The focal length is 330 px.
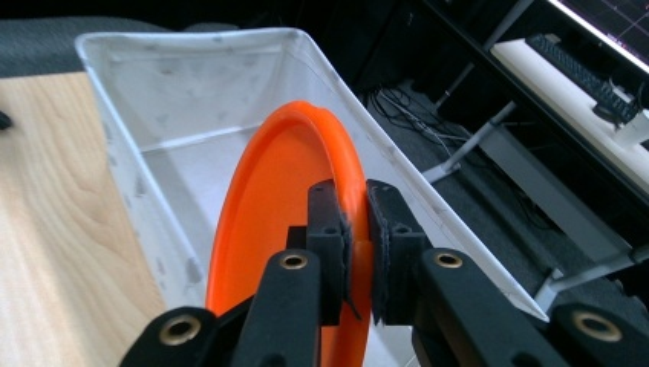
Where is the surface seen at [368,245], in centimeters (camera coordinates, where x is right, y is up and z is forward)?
(1.1, -1.6, 8.5)

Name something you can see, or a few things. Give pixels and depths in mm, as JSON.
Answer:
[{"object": "plate", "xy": [268, 230], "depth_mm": 214}]

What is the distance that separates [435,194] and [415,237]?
32.2 cm

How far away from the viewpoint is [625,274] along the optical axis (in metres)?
1.665

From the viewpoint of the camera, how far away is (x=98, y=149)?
0.460 m

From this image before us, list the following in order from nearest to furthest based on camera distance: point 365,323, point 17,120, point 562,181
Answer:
1. point 365,323
2. point 17,120
3. point 562,181

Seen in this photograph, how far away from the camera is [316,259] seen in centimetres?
7.2

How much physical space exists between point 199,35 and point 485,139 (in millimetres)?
1567

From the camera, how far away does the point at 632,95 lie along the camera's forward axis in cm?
117.2

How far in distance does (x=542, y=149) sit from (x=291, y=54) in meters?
1.474

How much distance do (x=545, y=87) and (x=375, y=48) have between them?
0.720m

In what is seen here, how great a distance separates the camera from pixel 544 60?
3.740 feet

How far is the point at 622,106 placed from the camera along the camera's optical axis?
1106 mm

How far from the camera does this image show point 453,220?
14.70 inches

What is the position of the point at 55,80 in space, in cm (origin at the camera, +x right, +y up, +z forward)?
(-40.1, 15.4, 49.4)

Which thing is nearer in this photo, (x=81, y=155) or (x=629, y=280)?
(x=81, y=155)

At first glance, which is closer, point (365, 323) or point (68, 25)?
point (365, 323)

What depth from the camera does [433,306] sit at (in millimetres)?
64
